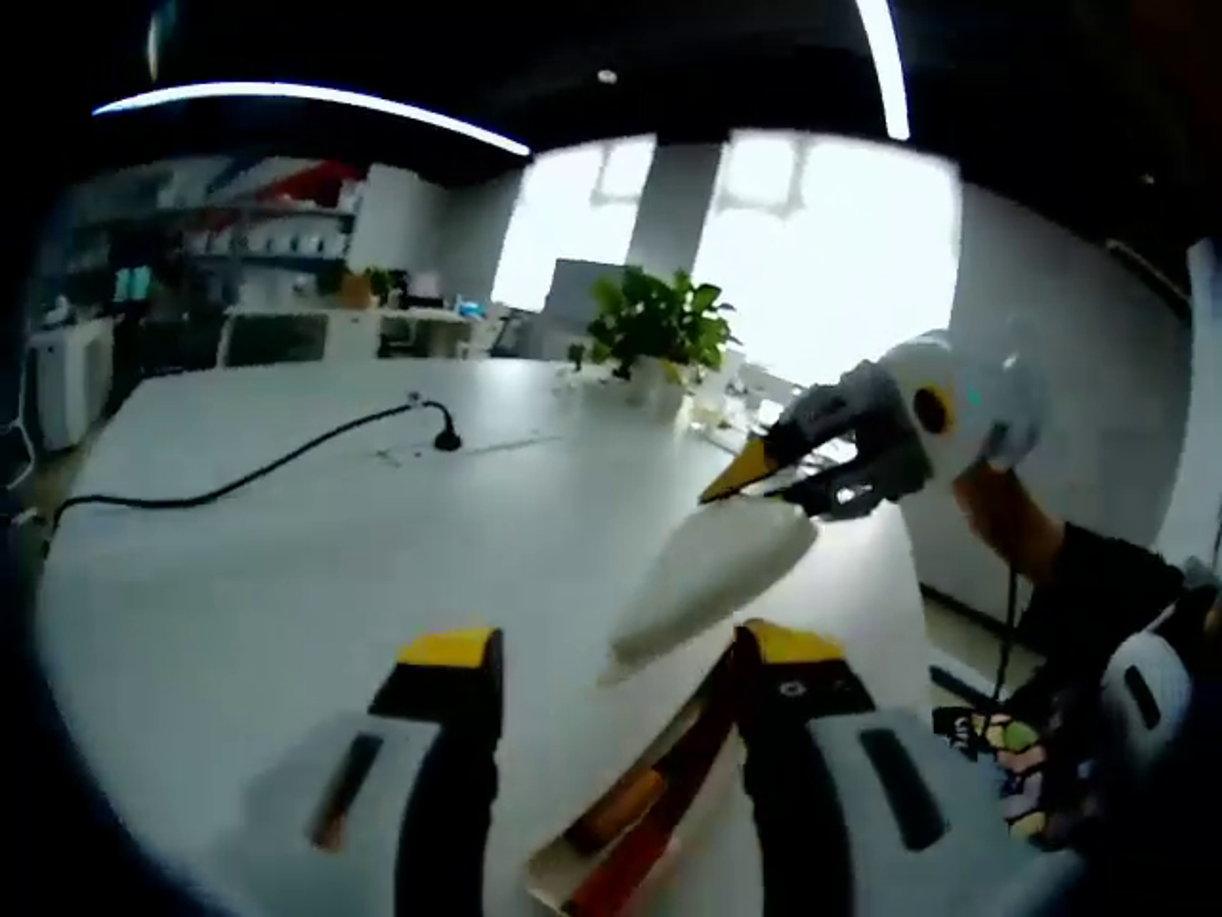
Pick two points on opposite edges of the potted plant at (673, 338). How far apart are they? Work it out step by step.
Real span ≈ 35.8 cm
Edge pixels: (588, 329), (725, 345)
Span in the image = √((725 − 588)² + (345 − 329)²) = 138 px
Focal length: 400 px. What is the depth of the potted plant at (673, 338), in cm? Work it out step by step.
Depth = focal length × real span / span in the image = 400 × 35.8 / 138 = 103.8 cm
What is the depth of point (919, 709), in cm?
20.0
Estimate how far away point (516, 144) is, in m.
3.03
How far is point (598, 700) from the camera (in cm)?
19.7
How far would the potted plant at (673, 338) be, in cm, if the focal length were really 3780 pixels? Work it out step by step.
Depth = focal length × real span / span in the image = 3780 × 35.8 / 138 = 980.6 cm
